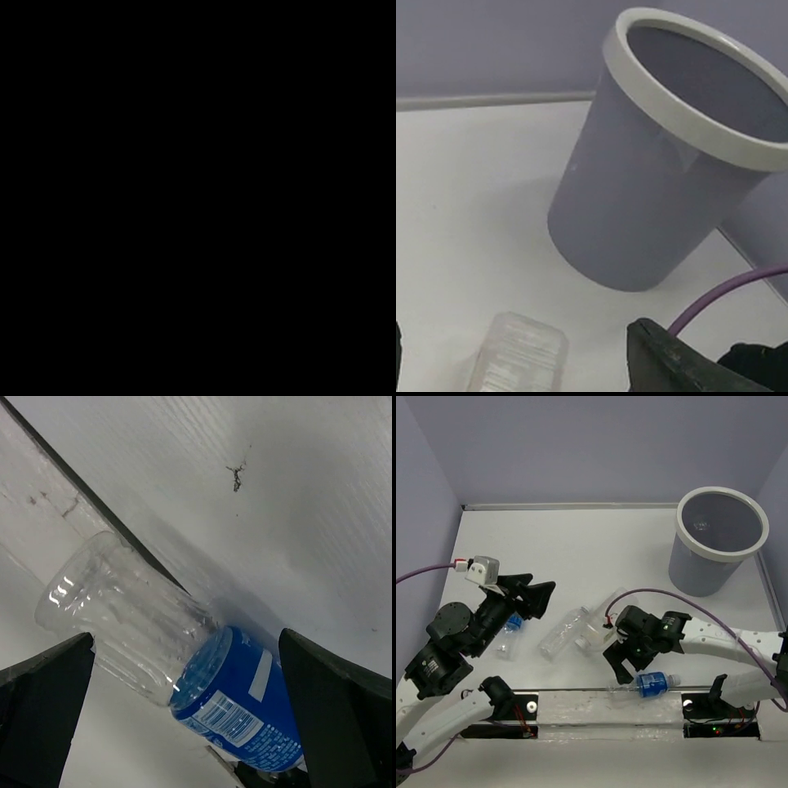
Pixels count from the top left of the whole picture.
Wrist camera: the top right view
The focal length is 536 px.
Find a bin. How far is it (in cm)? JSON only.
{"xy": [641, 205], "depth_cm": 59.5}
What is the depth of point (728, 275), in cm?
81.8
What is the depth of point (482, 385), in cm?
46.4
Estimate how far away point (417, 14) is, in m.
0.709
